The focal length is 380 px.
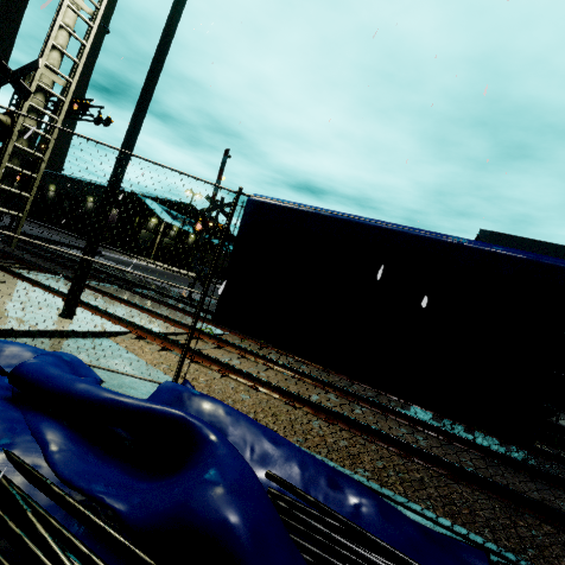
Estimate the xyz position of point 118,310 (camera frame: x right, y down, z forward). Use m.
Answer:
(-4.30, 0.70, 9.80)

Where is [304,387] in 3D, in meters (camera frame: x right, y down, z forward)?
(0.44, 2.22, 8.34)

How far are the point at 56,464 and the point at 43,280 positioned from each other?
29.7 ft

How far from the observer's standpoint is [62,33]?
8.12m

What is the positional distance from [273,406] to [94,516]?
393cm

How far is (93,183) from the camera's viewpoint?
53.6m

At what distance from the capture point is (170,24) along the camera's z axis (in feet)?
24.0

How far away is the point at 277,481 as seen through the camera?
3718 millimetres

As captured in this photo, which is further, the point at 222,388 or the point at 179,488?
the point at 222,388

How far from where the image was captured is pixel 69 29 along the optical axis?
26.1 feet

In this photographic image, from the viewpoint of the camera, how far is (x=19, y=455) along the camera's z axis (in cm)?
296

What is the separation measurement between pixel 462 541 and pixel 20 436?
421 cm

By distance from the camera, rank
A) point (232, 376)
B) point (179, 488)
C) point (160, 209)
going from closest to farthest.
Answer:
1. point (179, 488)
2. point (232, 376)
3. point (160, 209)

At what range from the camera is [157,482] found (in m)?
3.23

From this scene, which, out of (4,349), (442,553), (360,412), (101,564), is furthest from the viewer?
(360,412)

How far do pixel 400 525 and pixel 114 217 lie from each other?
57650 mm

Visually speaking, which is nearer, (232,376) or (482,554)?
(482,554)

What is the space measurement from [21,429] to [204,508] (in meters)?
1.84

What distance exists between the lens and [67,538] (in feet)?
7.79

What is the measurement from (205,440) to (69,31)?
9.33 m

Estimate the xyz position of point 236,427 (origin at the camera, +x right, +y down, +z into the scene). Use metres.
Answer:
(-0.52, 1.60, 4.32)

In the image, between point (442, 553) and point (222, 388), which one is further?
point (222, 388)

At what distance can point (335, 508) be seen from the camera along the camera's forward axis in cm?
387
